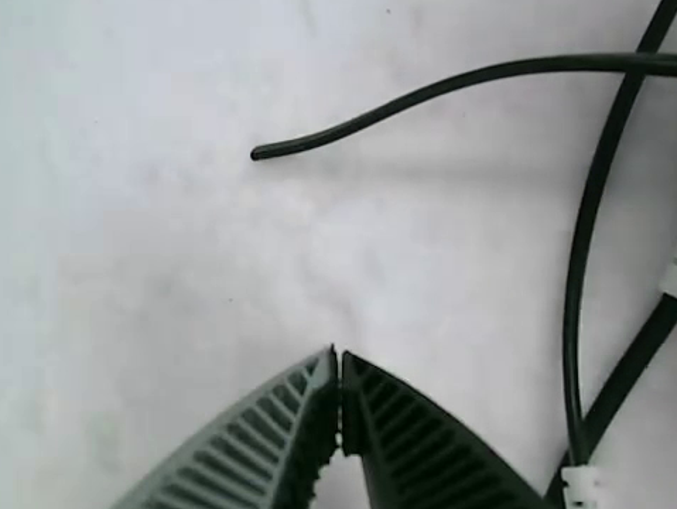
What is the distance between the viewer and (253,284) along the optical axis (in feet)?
0.607

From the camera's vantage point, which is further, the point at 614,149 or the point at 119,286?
the point at 119,286

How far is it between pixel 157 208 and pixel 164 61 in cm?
4.8

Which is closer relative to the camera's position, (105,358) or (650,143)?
(650,143)

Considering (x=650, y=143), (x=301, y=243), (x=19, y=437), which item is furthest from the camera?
(x=19, y=437)

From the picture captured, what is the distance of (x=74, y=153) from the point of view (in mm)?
223

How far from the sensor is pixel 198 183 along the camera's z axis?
0.648 ft

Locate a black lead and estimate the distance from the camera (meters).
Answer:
(629, 366), 0.136 meters

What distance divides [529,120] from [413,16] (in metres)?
0.044

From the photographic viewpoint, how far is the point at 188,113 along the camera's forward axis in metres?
0.202

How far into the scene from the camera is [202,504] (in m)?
0.087

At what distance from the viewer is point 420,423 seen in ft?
0.343

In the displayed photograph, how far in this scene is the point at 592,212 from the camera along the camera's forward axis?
144 millimetres

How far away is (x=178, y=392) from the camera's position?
193 mm

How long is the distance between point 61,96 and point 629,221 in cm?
19.0

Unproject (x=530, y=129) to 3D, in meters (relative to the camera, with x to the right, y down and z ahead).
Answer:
(0.047, -0.031, 0.153)

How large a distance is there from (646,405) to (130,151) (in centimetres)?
16.8

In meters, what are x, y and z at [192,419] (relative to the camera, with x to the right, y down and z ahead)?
(-0.042, 0.048, 0.190)
